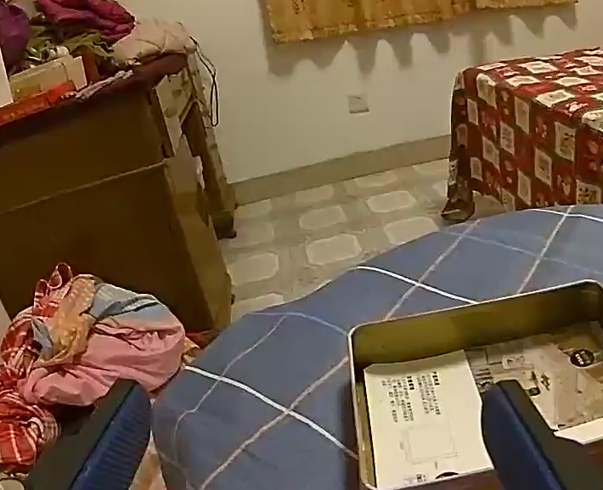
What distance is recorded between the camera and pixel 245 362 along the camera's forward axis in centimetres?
44.0

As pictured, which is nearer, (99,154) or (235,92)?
(99,154)

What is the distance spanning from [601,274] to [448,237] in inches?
6.75

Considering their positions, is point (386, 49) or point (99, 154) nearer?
point (99, 154)

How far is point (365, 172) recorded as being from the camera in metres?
2.525

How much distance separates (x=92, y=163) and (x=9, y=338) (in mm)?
489

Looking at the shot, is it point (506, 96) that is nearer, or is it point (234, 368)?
point (234, 368)

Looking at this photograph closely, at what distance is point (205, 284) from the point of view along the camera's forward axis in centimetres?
138.0

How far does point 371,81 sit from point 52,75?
1.545m

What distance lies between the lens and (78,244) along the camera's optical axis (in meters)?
1.250

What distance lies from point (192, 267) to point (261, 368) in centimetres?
92.2

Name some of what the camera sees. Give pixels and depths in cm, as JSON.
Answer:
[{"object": "open tin", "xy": [571, 372], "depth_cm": 34.4}]

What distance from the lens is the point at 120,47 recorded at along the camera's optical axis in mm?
1478

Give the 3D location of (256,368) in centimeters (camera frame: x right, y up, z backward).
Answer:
(-3.8, -10.3, -42.8)

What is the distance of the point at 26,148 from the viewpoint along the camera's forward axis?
112.4cm

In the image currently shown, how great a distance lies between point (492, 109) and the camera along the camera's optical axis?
134.2 centimetres

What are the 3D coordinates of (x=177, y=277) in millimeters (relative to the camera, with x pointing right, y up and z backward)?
(-320, -83, -1321)

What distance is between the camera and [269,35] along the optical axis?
7.228 feet
